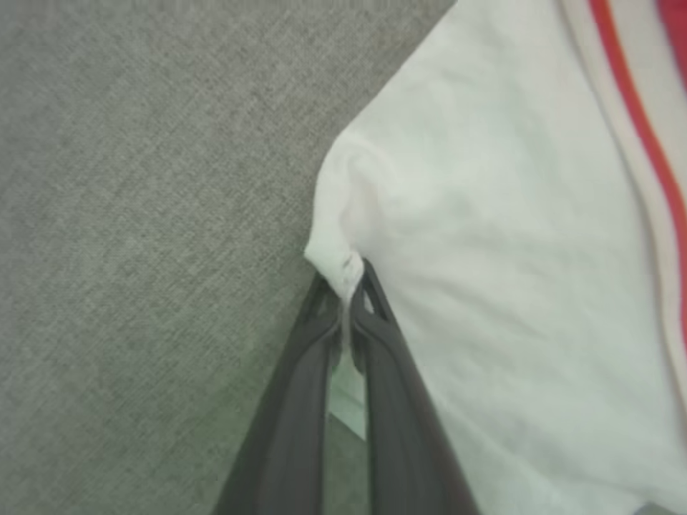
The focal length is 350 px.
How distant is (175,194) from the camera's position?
93 millimetres

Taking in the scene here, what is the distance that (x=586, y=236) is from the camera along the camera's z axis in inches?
3.67

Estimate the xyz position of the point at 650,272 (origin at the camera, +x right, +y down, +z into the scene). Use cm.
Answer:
(8.2, 0.4, 9.3)

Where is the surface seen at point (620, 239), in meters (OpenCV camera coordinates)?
(0.073, -0.005, 0.093)

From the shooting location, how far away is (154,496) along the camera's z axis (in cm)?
10.1

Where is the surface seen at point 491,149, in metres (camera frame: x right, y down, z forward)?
(0.039, -0.029, 0.093)

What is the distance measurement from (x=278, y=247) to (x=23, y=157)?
0.260ft

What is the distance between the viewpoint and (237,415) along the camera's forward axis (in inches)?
3.86

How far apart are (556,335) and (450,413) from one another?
3.5cm

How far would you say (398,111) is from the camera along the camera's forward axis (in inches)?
3.57

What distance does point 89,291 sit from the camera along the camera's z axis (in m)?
0.095

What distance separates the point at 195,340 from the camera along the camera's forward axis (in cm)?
9.6

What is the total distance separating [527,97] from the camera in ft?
0.294

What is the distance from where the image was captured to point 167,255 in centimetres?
9.4

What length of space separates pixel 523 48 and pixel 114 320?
132mm

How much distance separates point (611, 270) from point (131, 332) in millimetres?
133

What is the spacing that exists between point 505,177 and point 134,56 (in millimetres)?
106

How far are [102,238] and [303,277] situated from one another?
0.190 ft
